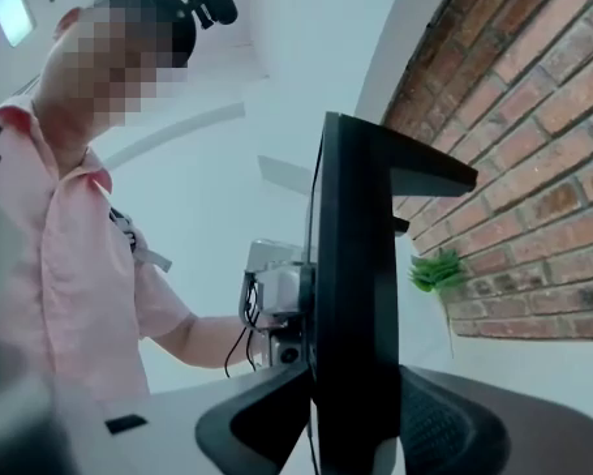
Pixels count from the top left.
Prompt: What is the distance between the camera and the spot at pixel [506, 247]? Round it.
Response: 25 centimetres.

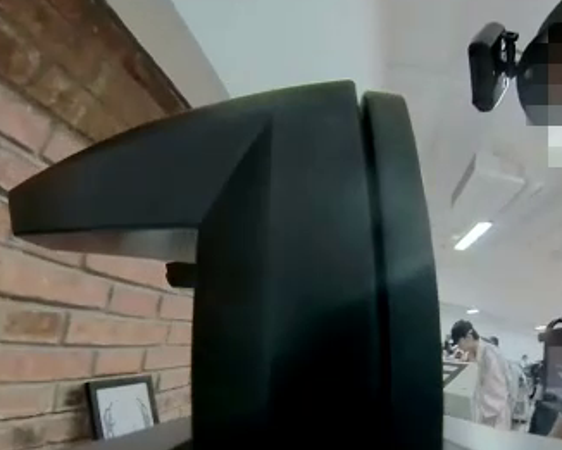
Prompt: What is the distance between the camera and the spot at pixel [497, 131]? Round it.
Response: 200 centimetres.

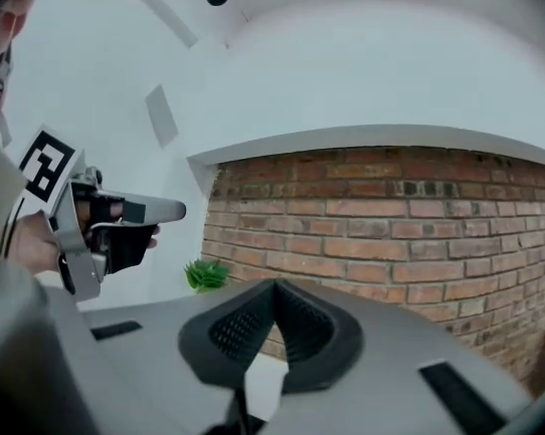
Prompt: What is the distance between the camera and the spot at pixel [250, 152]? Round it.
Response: 47 centimetres.

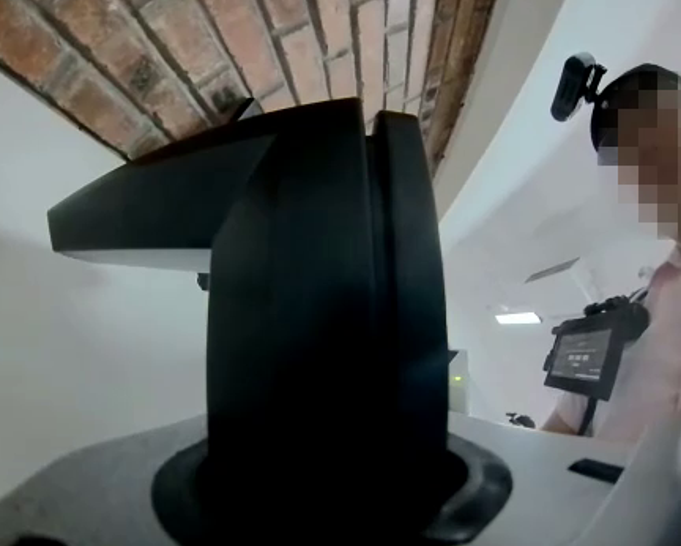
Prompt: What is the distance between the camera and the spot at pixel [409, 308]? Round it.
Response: 6 centimetres.

